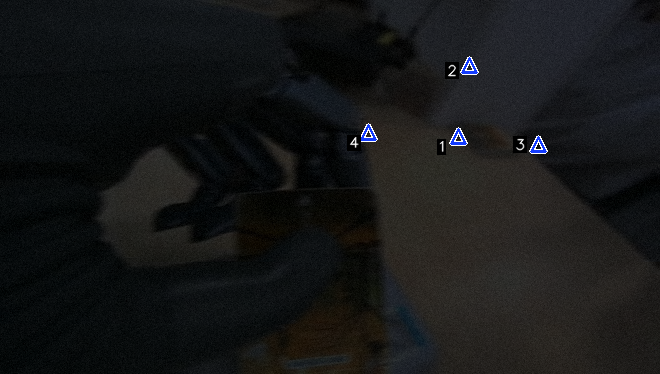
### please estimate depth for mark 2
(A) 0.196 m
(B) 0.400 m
B

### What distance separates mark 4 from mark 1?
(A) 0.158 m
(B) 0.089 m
A

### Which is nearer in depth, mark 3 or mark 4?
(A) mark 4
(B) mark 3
A

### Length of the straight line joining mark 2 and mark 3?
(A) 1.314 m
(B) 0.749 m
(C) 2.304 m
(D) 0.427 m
D

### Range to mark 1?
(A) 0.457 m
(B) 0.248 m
A

